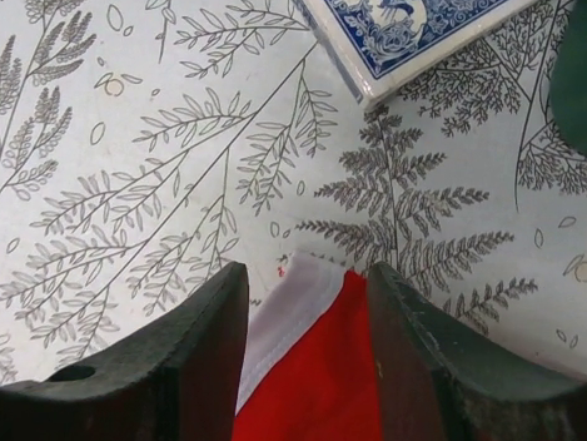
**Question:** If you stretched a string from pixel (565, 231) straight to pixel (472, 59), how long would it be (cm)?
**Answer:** roughly 7.1 centimetres

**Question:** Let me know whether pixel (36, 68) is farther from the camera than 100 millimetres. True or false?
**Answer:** true

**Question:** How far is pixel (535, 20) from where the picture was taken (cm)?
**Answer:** 19.0 centimetres.

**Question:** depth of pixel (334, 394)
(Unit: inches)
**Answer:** I'd say 7.5 inches.

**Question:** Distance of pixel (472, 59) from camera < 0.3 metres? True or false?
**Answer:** true

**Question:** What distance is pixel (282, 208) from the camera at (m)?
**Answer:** About 0.188 metres from the camera.

